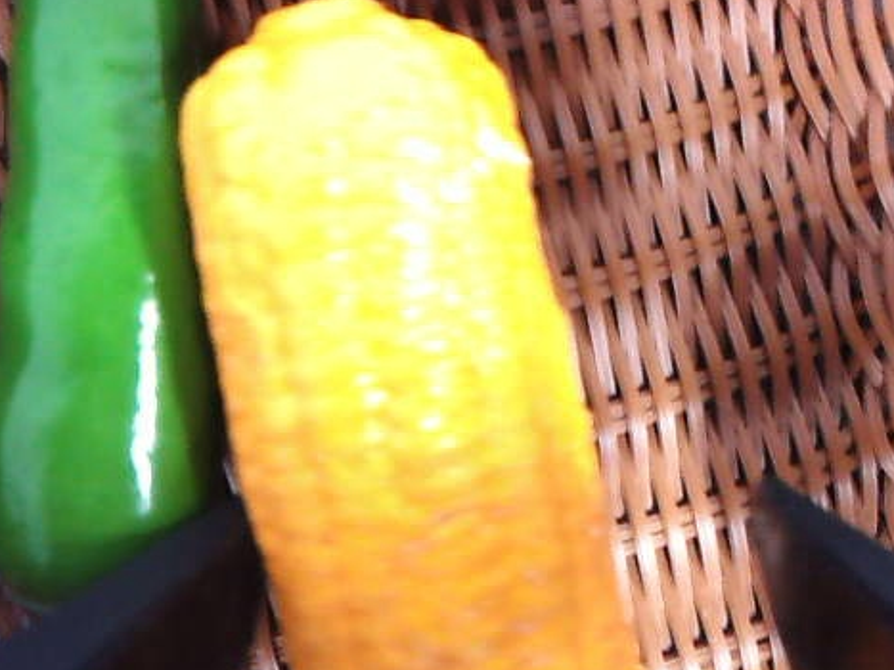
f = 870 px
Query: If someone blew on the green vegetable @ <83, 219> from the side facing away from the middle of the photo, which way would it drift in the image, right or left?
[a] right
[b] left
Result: a
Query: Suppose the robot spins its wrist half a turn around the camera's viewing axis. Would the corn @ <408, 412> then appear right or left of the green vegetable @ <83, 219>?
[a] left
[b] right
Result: a
